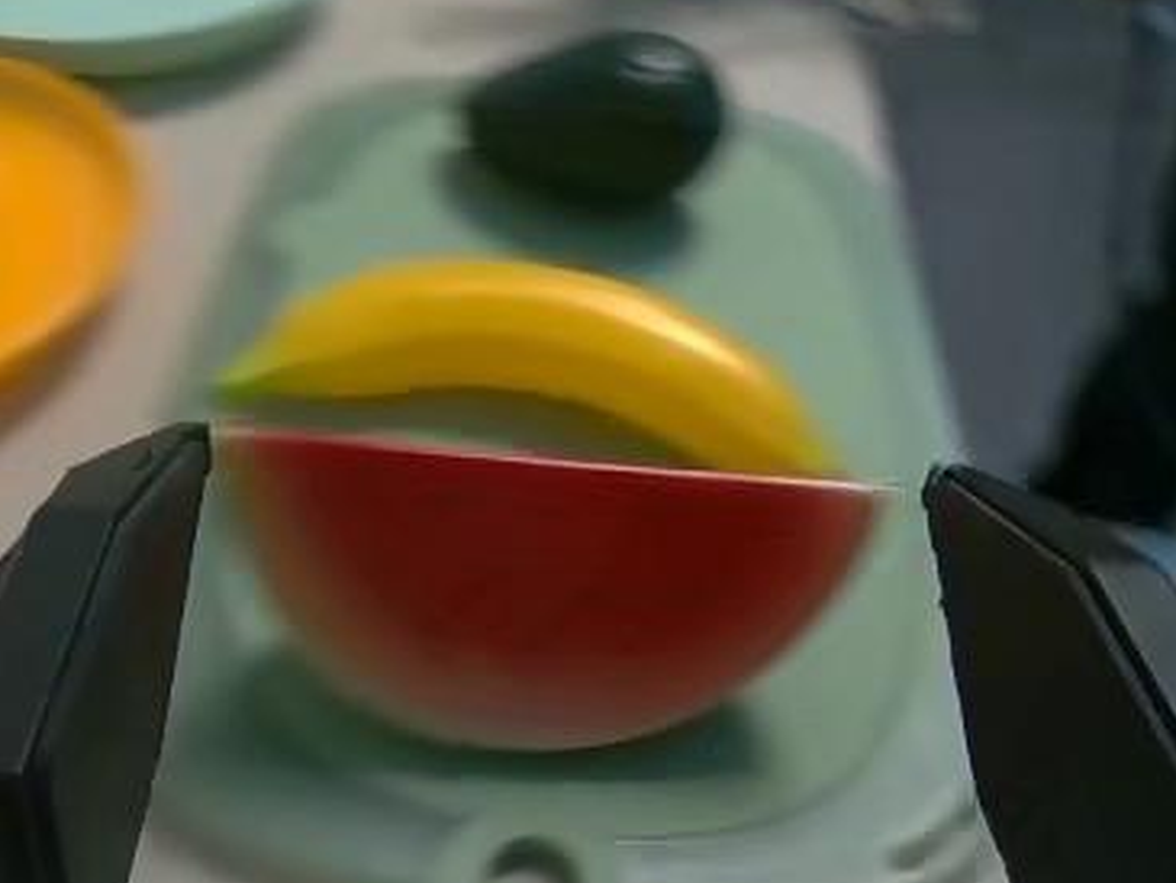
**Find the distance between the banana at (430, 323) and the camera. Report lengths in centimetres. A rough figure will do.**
34 centimetres

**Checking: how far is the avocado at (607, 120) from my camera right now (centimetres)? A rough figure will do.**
40 centimetres

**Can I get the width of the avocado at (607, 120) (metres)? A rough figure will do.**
0.05 metres

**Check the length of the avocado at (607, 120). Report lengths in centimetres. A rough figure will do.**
8 centimetres

